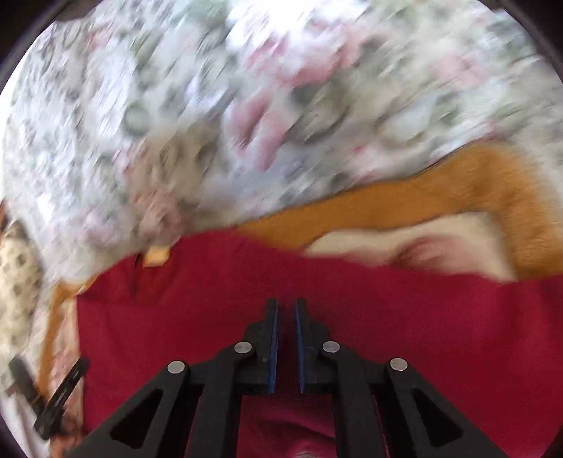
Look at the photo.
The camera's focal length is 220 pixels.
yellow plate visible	No.
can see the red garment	Yes.
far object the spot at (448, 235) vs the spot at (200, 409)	The spot at (448, 235).
